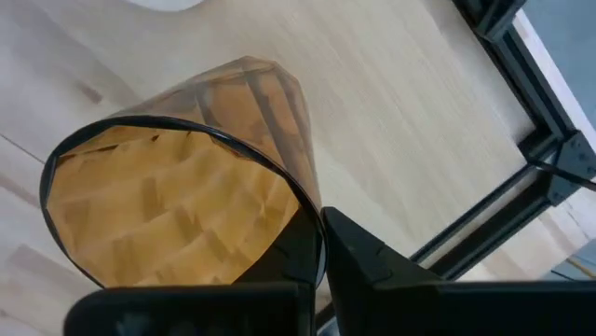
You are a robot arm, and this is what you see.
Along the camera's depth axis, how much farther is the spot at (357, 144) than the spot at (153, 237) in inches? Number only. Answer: 5.1
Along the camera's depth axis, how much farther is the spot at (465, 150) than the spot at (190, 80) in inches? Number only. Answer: 1.8
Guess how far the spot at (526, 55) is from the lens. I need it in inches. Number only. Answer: 10.5
